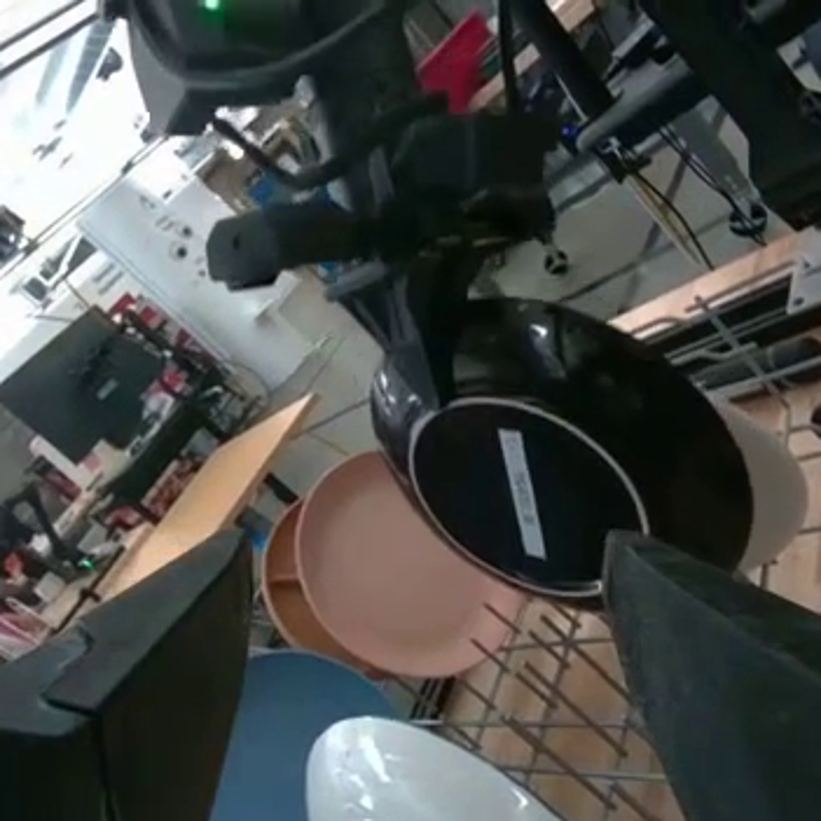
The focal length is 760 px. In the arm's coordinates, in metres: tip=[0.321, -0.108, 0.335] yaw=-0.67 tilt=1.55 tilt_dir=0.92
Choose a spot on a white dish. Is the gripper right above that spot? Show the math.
White dish: at (405, 787)
Spot straight below the gripper: below the image
Error right in the image: about -0.111 m
Error up in the image: about 0.125 m
Image right, in the arm's axes = (cos(yaw), sin(yaw)) = (cos(-0.67), sin(-0.67)) = (0.784, -0.621)
Image up, in the arm's axes = (-sin(yaw), cos(yaw)) = (0.621, 0.784)
Move = error right * image right + error up * image up = -0.111 * (0.784, -0.621) + 0.125 * (0.621, 0.784) = (-0.009, 0.167) m
New position = tip + move = (0.321, -0.108) + (-0.009, 0.167) = (0.312, 0.059) m
Length of the move = sqrt((-0.009)^2 + 0.167^2) = 0.167 m
Lined up (within 0.02 m)? 0.167 >= 0.02, so no
